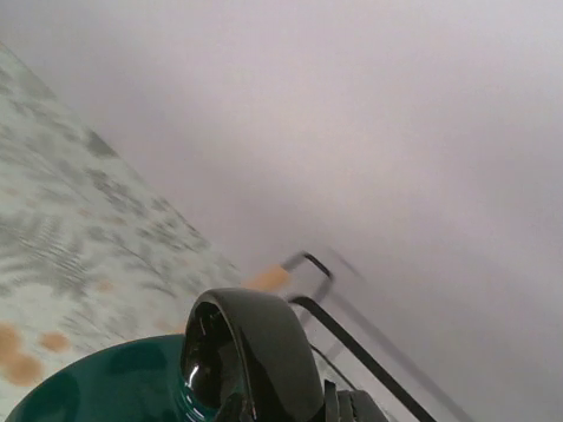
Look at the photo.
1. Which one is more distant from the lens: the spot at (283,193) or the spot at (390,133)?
spot at (283,193)
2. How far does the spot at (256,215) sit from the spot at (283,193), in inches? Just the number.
2.2
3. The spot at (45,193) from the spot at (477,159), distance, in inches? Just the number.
19.7
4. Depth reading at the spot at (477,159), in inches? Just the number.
14.6
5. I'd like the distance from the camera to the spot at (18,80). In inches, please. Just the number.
29.0
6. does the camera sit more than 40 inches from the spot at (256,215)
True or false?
False
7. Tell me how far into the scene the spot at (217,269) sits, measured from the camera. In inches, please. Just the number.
24.7
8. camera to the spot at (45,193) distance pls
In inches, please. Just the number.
24.5
